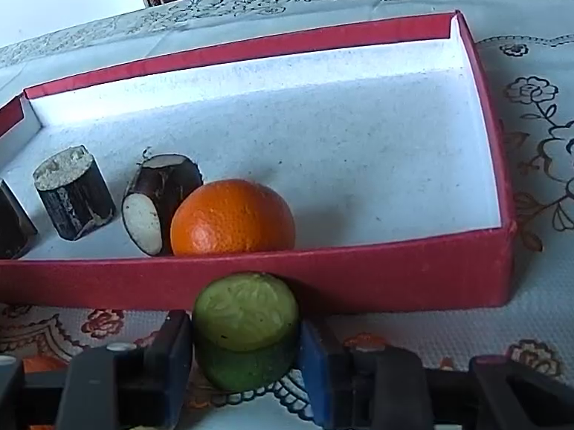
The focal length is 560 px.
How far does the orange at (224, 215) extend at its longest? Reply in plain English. My estimate is 4.1 cm.
